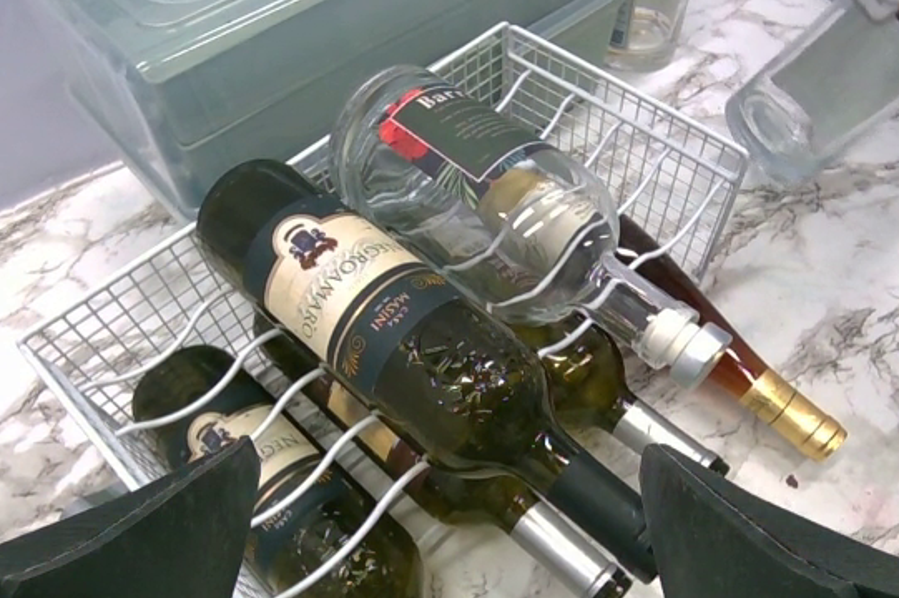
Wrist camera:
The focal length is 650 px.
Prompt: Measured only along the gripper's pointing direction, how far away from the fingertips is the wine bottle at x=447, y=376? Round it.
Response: 4 in

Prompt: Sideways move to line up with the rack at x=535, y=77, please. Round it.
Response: right 2 in

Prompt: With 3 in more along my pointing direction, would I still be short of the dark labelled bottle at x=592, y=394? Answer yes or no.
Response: yes

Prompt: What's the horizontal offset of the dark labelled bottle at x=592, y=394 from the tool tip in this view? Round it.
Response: right 3 in

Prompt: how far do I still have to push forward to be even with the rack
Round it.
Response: 15 in

